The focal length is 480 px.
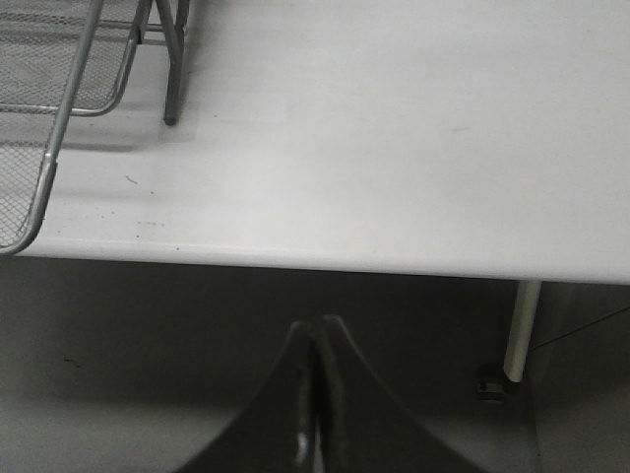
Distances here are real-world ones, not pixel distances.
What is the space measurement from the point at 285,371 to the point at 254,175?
315mm

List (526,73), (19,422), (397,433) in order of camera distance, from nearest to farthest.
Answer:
1. (397,433)
2. (526,73)
3. (19,422)

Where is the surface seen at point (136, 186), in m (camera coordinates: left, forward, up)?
(0.139, 0.385, 0.030)

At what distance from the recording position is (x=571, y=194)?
39.3 centimetres

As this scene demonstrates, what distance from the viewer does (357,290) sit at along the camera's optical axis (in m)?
1.115

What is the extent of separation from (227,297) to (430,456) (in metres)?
1.069

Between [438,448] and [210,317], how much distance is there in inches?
41.89

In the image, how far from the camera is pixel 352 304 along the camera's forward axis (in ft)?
3.615

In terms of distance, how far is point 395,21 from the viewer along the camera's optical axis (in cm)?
46.7

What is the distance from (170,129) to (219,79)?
6.5cm

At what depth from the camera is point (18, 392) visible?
1027 mm

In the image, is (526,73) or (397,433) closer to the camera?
(397,433)

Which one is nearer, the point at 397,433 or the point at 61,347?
the point at 397,433

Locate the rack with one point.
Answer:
(54, 109)

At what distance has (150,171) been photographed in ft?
1.282

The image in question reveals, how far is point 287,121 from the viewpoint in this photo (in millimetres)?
415

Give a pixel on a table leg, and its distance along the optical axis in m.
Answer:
[522,330], 0.915 m

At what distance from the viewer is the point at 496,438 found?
99.3cm

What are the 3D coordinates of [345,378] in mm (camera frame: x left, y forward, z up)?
(-6, 83, -26)
